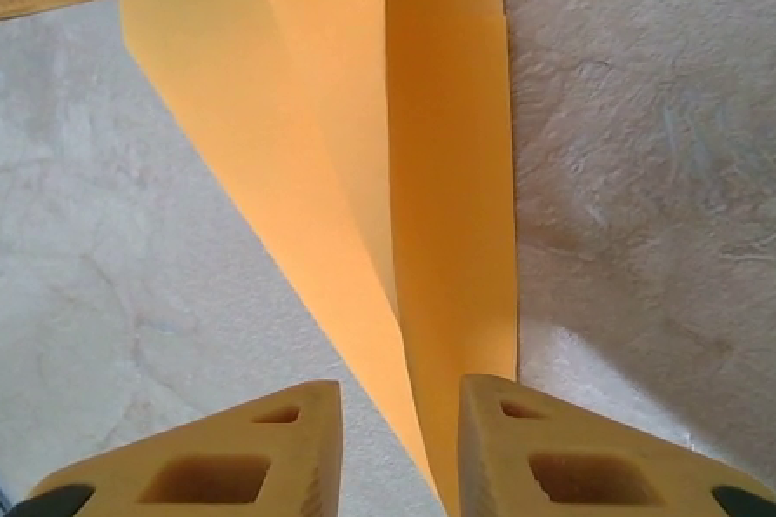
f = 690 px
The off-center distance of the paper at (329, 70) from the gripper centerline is 0.5in to the left.
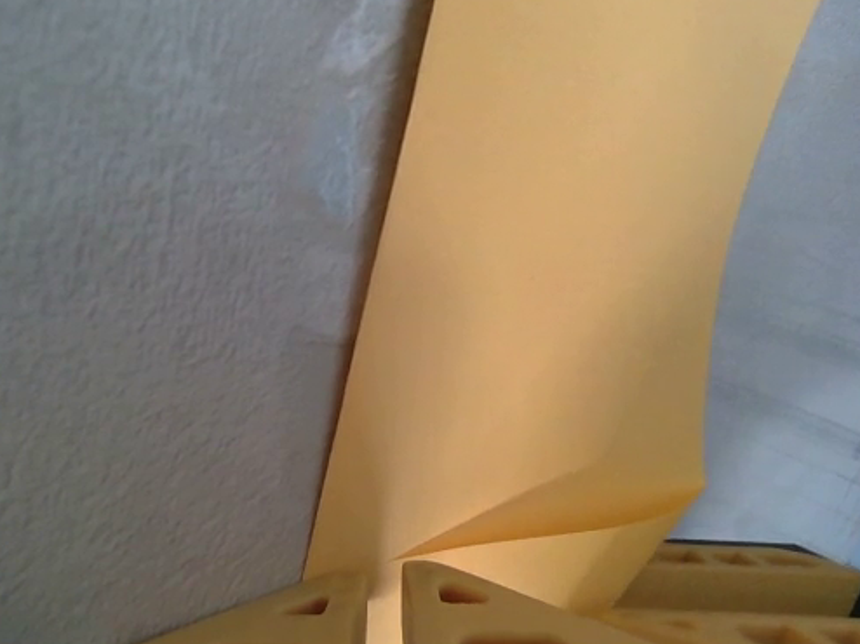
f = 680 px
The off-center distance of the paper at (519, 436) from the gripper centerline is 0.9in to the right.
